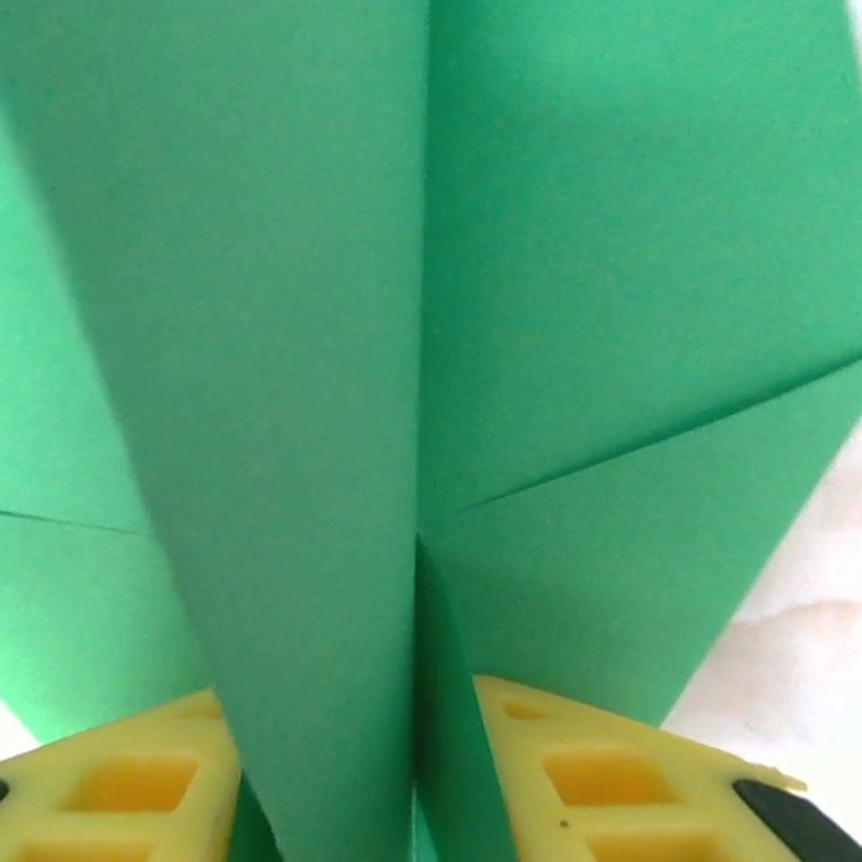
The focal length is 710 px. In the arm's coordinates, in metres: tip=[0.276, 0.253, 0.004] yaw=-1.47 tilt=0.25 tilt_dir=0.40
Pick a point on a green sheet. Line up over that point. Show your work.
Green sheet: pixel (503, 282)
Spot straight below the gripper: (371, 705)
Error right in the image ≈ 0.015 m
Error up in the image ≈ 0.055 m
Image right, in the arm's axes = (cos(yaw), sin(yaw)) = (cos(-1.47), sin(-1.47)) = (0.101, -0.995)
Image up, in the arm's axes = (-sin(yaw), cos(yaw)) = (0.995, 0.101)
Move = error right × image right + error up × image up = 0.015 × (0.101, -0.995) + 0.055 × (0.995, 0.101) = (0.056, -0.009) m
Goal = tip + move = (0.276, 0.253) + (0.056, -0.009) = (0.332, 0.244) m
Distance to move = √(0.056² + (-0.009)²) = 0.057 m
Lined up already (within 0.02 m)? 0.057 ≥ 0.02, so no
